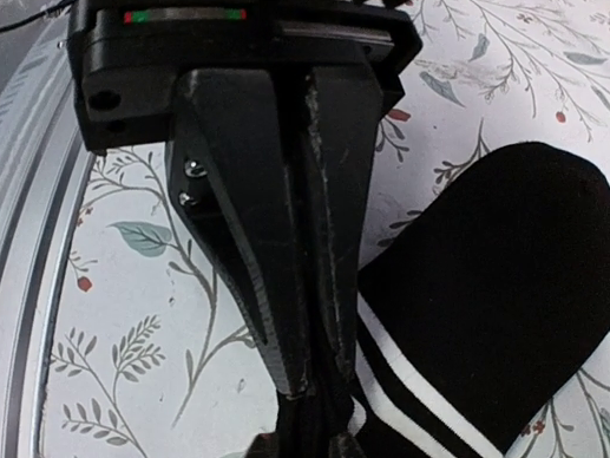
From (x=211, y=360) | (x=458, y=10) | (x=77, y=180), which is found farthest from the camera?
(x=458, y=10)

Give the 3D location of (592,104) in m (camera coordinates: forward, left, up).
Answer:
(0.171, -0.154, 0.068)

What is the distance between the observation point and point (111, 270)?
0.151 m

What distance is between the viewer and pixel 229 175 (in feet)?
0.271

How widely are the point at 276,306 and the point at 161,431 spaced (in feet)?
0.227

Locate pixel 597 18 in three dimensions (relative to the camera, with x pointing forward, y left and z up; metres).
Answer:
(0.219, -0.221, 0.160)

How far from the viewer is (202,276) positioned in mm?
144

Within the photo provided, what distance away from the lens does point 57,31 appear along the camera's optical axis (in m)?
0.297

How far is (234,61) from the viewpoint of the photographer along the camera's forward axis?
84 mm

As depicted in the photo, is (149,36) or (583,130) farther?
(583,130)

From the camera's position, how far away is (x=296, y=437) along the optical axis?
8.6cm

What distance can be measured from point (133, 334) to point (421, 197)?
120mm

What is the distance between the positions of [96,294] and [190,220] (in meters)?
0.062

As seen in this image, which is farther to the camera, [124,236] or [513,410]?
[124,236]

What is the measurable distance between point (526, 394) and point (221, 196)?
0.105 m

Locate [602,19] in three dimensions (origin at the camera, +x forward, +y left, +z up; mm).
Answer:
(219, -225, 160)

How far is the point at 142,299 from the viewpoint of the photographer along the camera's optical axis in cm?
14.2

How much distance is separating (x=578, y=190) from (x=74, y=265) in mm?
214

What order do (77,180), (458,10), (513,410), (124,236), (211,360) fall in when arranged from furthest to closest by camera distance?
(458,10)
(77,180)
(124,236)
(211,360)
(513,410)

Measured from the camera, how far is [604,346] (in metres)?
0.110

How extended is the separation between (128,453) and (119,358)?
0.115ft

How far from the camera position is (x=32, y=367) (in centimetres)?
13.0

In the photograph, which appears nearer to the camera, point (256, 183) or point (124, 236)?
point (256, 183)
